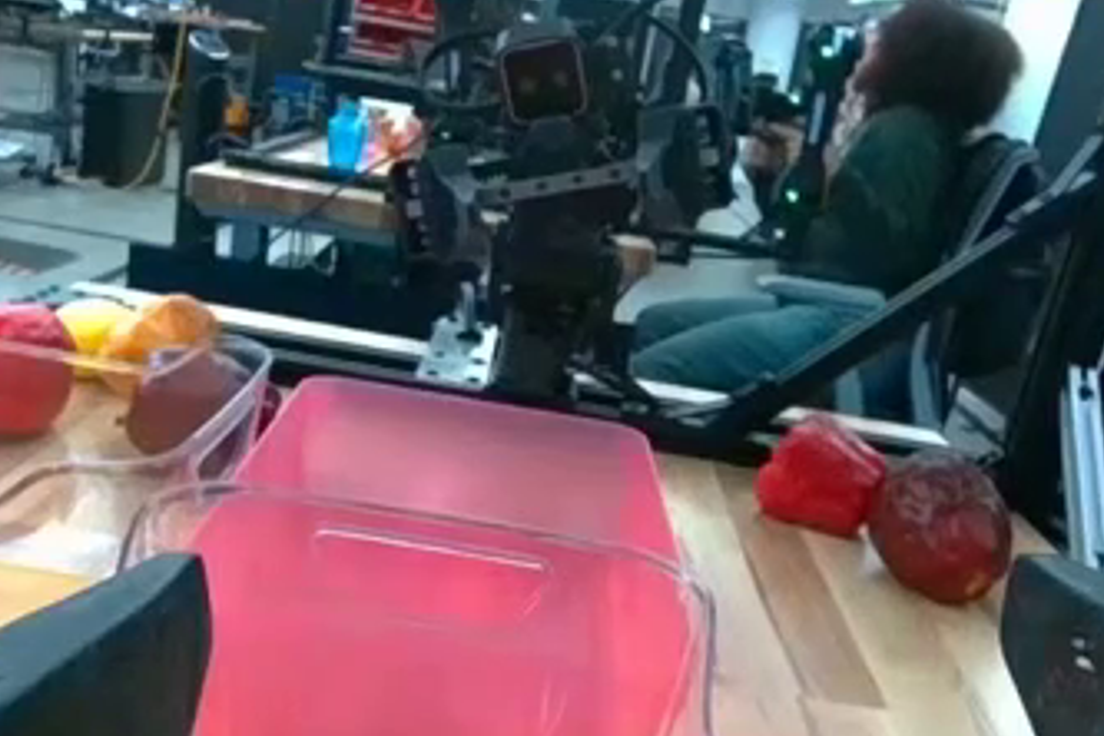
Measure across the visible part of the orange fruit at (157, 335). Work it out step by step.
Real size ~ 6.6 cm
Endpoints: (116, 360), (205, 308)
Size in the image = sqrt((205 - 116)**2 + (360 - 308)**2) = 103 px
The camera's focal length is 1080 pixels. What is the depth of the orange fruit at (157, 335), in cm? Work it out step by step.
Depth = focal length * real size / size in the image = 1080 * 6.6 / 103 = 69.2 cm
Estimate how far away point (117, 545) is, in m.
0.502
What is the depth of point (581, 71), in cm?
57.4
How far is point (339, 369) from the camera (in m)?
0.775
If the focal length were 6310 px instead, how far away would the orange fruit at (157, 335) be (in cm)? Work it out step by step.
Depth = focal length * real size / size in the image = 6310 * 6.6 / 103 = 404.3 cm
